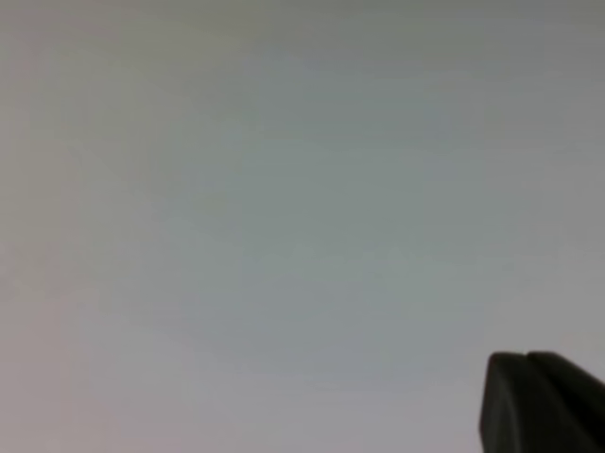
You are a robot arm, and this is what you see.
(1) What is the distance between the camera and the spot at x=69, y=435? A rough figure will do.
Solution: 20 inches
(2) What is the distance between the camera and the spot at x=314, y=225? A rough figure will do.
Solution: 18 inches
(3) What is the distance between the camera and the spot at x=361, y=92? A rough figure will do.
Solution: 17 inches
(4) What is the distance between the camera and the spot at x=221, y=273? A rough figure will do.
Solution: 18 inches
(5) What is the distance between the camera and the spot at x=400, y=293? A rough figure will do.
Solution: 19 inches
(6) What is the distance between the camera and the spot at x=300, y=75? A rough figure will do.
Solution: 17 inches
